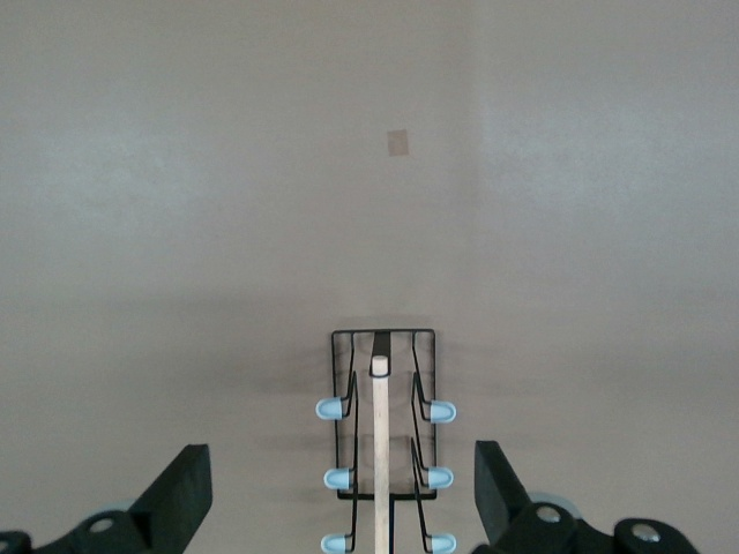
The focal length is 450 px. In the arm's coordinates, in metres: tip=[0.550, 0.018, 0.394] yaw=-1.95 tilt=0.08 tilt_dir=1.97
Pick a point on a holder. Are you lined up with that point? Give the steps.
Holder: pixel (378, 439)
Spot straight below the gripper: (383, 285)
Gap right in the image ~ -0.001 m
Gap up in the image ~ -0.114 m
Image right, in the arm's axes = (cos(yaw), sin(yaw)) = (cos(-1.95), sin(-1.95)) = (-0.370, -0.929)
Image up, in the arm's axes = (-sin(yaw), cos(yaw)) = (0.929, -0.370)
Move = gap right * image right + gap up * image up = -0.001 * (-0.370, -0.929) + (-0.114) * (0.929, -0.370) = (-0.106, 0.043) m
Goal = tip + move = (0.550, 0.018) + (-0.106, 0.043) = (0.444, 0.061) m
Distance to move = sqrt((-0.106)**2 + 0.043**2) = 0.114 m
Lined up (within 0.02 m)? 0.114 >= 0.02, so no
